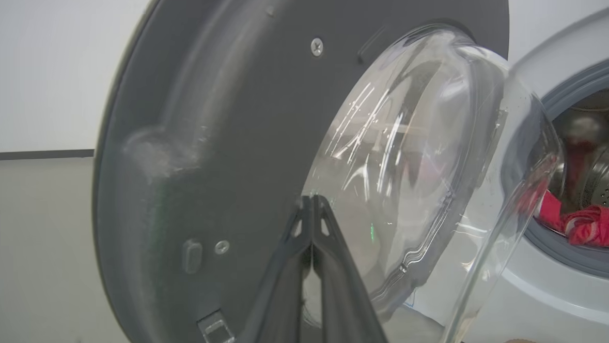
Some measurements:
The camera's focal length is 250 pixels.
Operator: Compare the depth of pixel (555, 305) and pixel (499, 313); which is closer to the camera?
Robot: Pixel (555, 305)
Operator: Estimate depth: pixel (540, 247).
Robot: Approximately 39.8 cm
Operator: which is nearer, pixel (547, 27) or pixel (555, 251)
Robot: Pixel (547, 27)
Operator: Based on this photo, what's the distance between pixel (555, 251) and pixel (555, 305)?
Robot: Approximately 9.9 cm
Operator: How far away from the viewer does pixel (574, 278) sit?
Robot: Approximately 38.0 cm
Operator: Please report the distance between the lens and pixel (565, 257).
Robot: Approximately 38.1 cm
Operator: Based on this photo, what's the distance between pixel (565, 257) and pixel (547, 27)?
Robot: Approximately 35.9 cm
